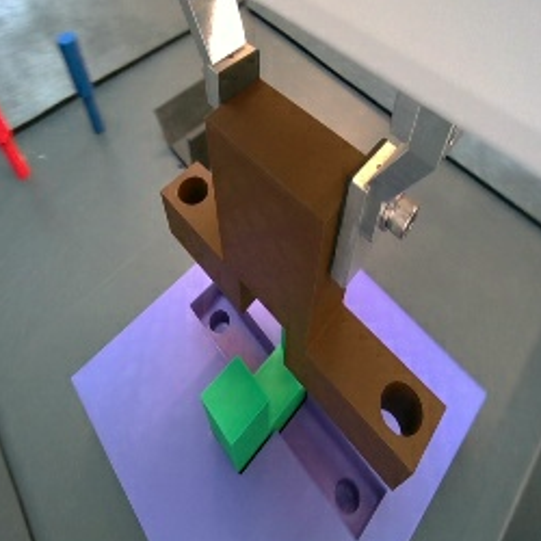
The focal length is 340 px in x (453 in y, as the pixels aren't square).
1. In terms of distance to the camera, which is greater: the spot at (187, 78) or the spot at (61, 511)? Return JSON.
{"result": "spot at (187, 78)"}
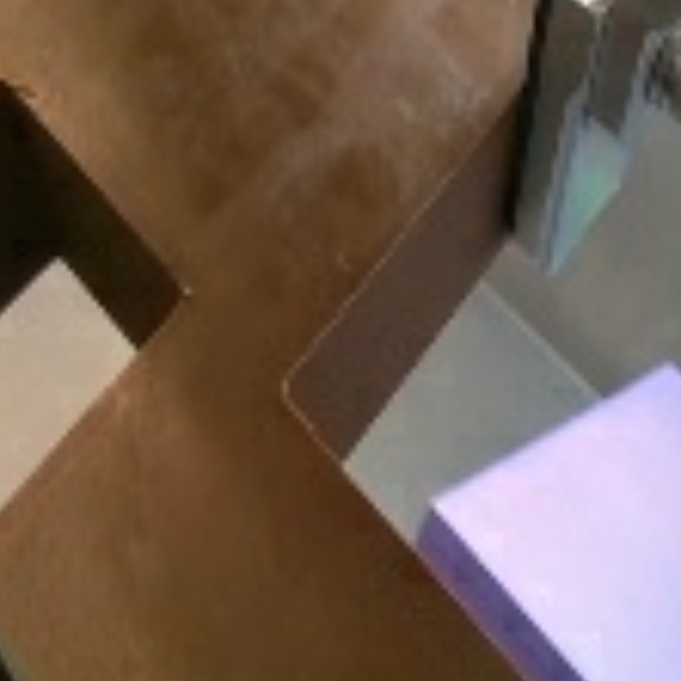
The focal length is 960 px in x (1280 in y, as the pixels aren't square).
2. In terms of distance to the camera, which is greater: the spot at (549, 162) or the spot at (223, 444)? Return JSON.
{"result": "spot at (549, 162)"}
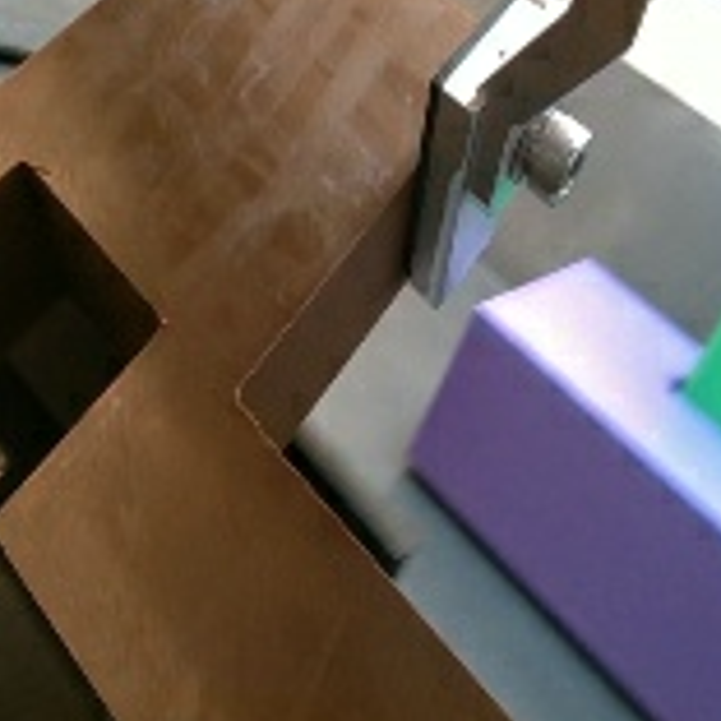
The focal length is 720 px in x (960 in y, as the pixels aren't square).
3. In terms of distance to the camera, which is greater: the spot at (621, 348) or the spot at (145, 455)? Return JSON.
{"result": "spot at (621, 348)"}
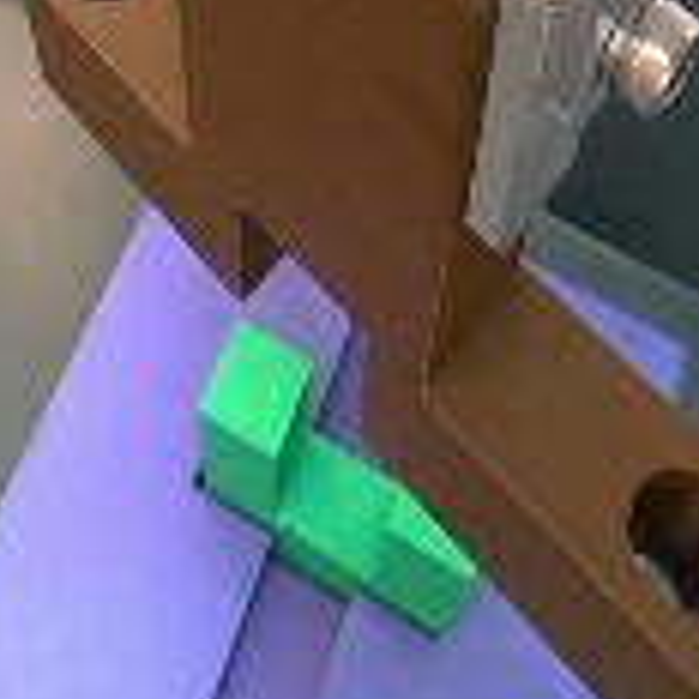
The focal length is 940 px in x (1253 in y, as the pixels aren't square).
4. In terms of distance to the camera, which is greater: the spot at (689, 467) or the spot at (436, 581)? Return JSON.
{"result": "spot at (436, 581)"}
